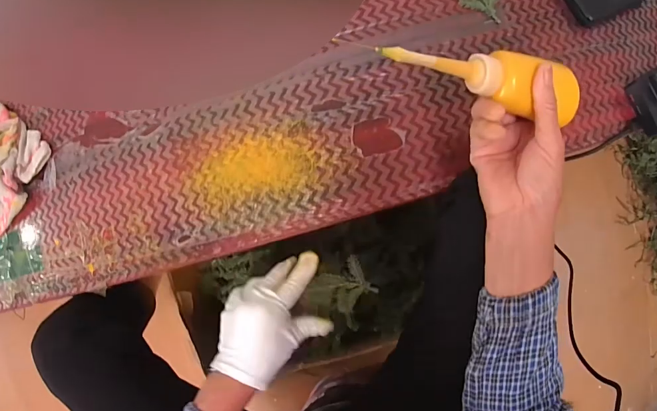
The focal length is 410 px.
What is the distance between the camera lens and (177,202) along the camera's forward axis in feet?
1.481

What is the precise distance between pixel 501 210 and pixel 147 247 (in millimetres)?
384

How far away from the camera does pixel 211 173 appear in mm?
451

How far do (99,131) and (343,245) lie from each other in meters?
0.386

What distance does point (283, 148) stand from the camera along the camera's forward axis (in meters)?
0.444

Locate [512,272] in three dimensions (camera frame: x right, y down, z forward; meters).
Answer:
(0.143, 0.050, 0.290)

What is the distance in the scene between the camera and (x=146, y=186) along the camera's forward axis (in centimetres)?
45.7

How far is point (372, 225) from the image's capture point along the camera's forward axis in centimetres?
60.3

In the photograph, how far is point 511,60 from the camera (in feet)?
0.890

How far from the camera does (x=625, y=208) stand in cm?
76.0

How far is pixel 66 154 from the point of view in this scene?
0.472m

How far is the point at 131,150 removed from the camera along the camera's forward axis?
1.517 feet

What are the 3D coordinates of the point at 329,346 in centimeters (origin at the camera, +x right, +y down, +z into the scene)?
(0.6, 22.2, 62.0)

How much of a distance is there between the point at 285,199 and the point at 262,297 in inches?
4.26

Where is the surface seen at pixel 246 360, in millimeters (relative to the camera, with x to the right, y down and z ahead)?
(-76, 149, 367)
